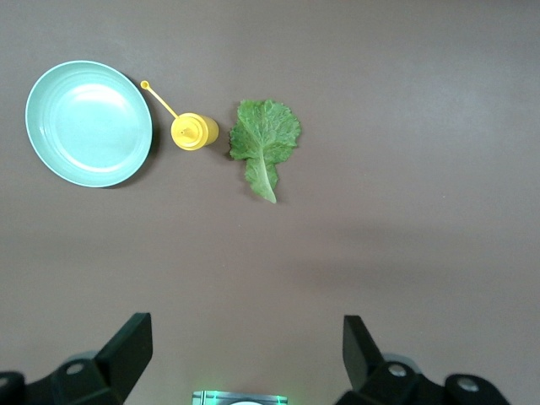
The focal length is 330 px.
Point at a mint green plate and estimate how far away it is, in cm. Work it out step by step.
Pixel: (89, 121)
Opposite edges: (26, 124), (151, 124)
Apparent size = 151 - 26 = 125 px
True size ≈ 19.6 cm
Distance = focal length × true size / apparent size = 330 × 19.6 / 125 = 51.7 cm
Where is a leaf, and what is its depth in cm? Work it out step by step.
Pixel: (265, 132)
Opposite edges: (247, 181), (276, 102)
Apparent size = √((276 - 247)² + (181 - 102)²) = 84 px
True size ≈ 14.1 cm
Distance = focal length × true size / apparent size = 330 × 14.1 / 84 = 55.4 cm
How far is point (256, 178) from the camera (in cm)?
54.9
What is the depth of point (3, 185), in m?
0.56
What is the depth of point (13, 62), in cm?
51.9
